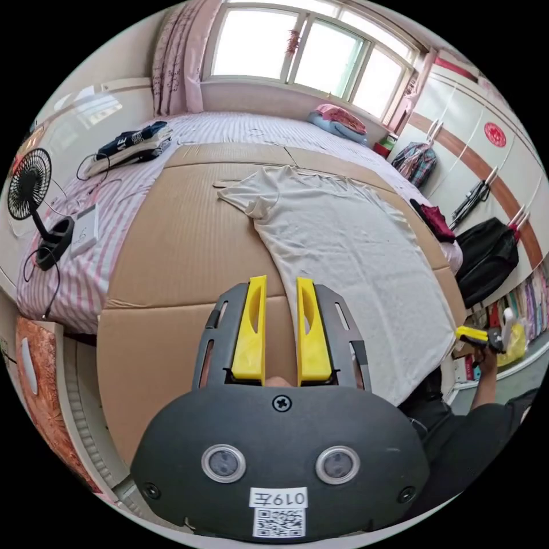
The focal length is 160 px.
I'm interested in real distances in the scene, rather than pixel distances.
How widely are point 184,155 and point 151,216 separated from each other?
1.520ft

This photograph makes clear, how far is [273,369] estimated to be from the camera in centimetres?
23.1

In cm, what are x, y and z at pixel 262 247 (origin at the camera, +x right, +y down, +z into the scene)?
(-2.7, -6.0, 35.1)

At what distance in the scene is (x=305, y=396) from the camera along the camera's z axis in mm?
47

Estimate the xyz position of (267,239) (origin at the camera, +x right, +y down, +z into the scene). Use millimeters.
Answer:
(-15, -77, 354)

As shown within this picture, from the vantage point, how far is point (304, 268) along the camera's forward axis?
1.106 feet

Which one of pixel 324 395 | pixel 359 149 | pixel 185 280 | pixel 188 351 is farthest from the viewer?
pixel 359 149

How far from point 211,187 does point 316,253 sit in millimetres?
376

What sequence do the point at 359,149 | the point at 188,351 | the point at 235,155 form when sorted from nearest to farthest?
the point at 188,351
the point at 235,155
the point at 359,149

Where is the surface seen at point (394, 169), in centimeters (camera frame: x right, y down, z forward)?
(144.4, -128.8, 138.6)

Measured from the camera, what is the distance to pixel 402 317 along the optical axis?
329mm

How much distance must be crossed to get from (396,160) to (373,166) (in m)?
1.433

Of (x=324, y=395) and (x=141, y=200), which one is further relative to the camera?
(x=141, y=200)

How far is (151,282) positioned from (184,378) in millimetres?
185

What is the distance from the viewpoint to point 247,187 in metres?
0.457

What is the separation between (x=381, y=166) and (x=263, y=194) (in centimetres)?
164.8

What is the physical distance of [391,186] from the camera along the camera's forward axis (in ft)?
2.970

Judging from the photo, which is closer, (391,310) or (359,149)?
(391,310)

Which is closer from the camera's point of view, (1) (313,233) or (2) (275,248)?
(2) (275,248)

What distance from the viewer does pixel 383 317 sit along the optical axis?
317 millimetres

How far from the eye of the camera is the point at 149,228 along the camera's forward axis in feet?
1.063

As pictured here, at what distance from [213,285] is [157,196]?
1.237 feet

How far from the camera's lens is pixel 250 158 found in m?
0.604
